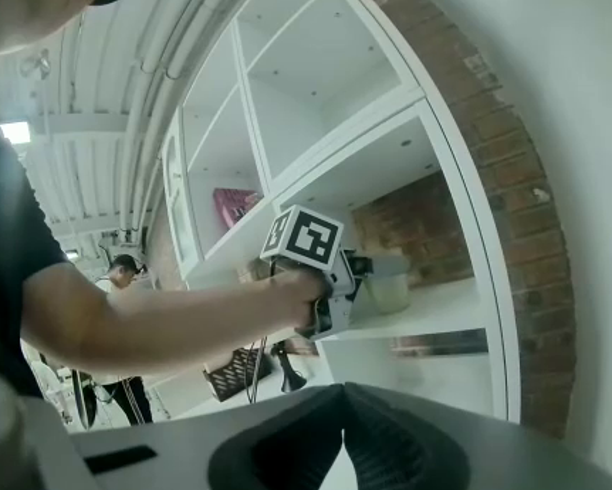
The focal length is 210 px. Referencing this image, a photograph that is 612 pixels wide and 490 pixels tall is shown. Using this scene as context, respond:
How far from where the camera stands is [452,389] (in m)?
0.331

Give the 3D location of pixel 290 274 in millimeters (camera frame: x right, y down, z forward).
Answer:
(-19, 36, 259)

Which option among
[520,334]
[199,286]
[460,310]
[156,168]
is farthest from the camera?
[156,168]

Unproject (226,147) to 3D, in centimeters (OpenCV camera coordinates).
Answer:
(-25.7, -31.3, 67.0)

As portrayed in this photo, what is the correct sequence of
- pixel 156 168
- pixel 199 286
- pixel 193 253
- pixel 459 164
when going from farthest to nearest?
pixel 156 168 > pixel 199 286 > pixel 193 253 > pixel 459 164

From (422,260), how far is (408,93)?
15.80 inches

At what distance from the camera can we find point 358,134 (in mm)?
260

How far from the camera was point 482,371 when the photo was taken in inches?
12.06

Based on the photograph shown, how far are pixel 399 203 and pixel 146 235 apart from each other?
13.062 ft

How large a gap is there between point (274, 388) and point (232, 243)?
1.775ft

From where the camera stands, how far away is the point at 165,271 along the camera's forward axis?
2.521 m

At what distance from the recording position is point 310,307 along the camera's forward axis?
0.260m

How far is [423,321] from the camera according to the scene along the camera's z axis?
221 mm

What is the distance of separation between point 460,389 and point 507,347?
297 millimetres

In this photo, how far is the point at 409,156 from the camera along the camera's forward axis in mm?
304

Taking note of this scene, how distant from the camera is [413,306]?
307mm

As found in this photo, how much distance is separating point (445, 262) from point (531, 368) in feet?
1.196

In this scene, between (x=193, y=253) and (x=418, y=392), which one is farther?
(x=193, y=253)

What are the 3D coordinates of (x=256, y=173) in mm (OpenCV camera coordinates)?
(-195, -276, 841)

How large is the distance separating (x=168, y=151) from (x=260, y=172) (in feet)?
2.574

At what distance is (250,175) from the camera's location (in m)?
0.865

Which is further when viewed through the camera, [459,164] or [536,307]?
[536,307]

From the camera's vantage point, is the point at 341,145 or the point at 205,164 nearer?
the point at 341,145
